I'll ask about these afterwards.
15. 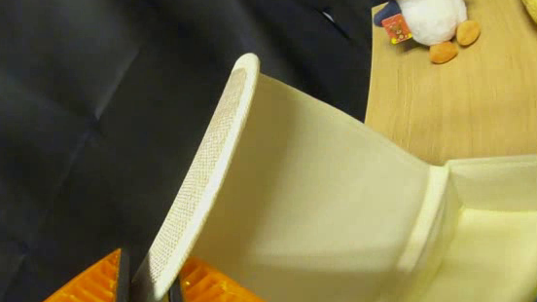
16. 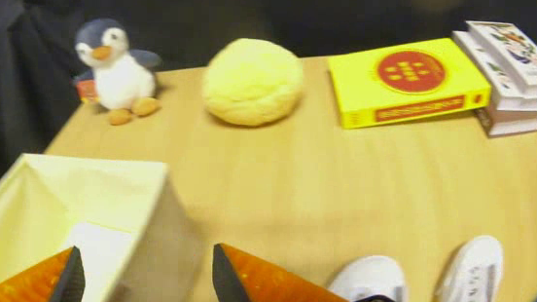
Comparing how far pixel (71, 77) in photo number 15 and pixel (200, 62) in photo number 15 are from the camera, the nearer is pixel (71, 77) in photo number 15.
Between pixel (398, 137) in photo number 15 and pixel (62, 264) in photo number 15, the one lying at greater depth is pixel (62, 264) in photo number 15.
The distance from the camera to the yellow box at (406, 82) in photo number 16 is 48.0 centimeters.
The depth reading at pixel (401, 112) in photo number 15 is 47.7 centimeters.
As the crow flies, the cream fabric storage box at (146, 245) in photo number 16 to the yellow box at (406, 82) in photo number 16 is 45.9 centimeters.
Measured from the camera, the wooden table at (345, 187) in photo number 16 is 41.6 centimeters away.
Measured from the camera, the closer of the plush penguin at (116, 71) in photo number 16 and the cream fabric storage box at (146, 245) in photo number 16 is the cream fabric storage box.
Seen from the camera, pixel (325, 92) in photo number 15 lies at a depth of 89.7 centimeters.
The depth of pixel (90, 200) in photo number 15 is 57.4 centimeters.
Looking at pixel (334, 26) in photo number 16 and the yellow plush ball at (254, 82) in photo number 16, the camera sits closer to the yellow plush ball at (254, 82) in photo number 16.
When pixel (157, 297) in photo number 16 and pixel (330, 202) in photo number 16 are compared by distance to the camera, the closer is pixel (157, 297) in photo number 16.
